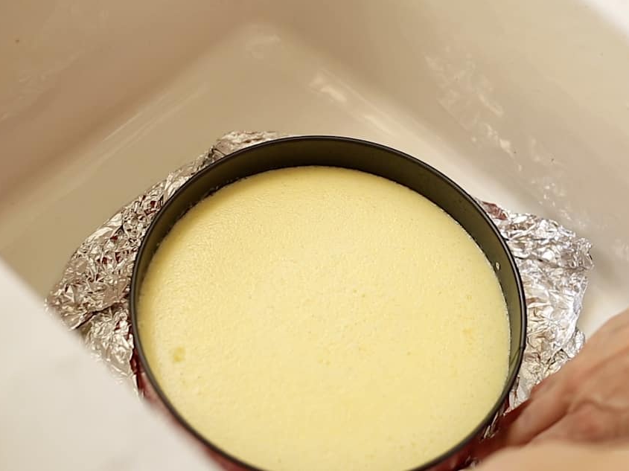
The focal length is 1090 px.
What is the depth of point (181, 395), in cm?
55.6
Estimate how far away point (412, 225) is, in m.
0.633
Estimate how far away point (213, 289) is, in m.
0.590
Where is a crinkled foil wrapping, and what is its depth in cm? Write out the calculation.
Location: (126, 230)
Endpoints: (68, 266), (582, 288)
Size in the image = √((582 − 68)² + (288 − 266)²) = 514 px
True size ≈ 32.0 cm
Depth = focal length × true size / size in the image = 1090 × 32.0 / 514 = 67.9 cm
